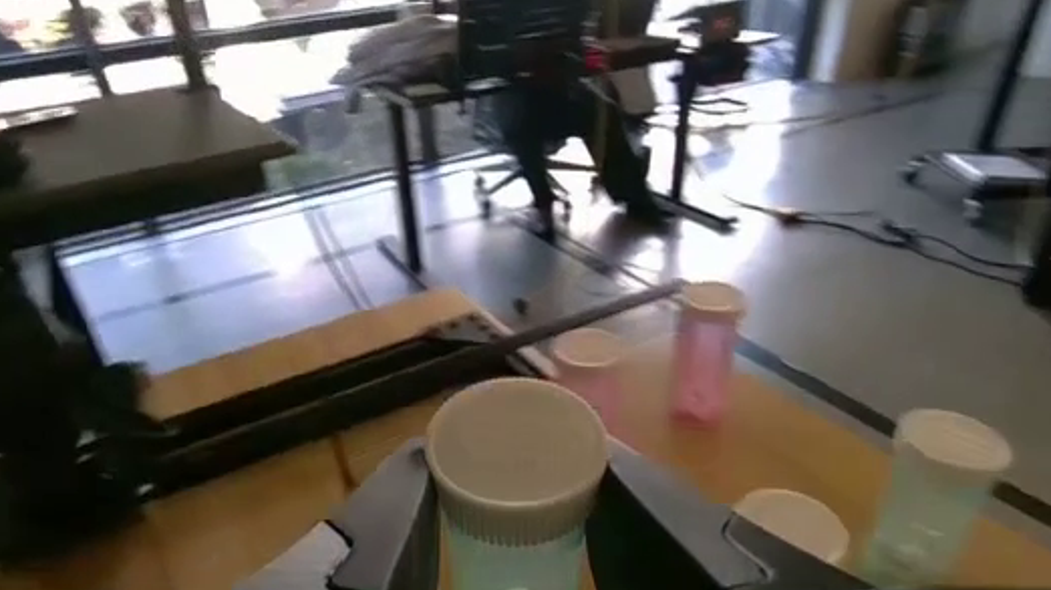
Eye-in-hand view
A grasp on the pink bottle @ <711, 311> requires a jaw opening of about one inch.
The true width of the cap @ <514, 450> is one inch.
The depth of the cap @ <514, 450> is four inches.
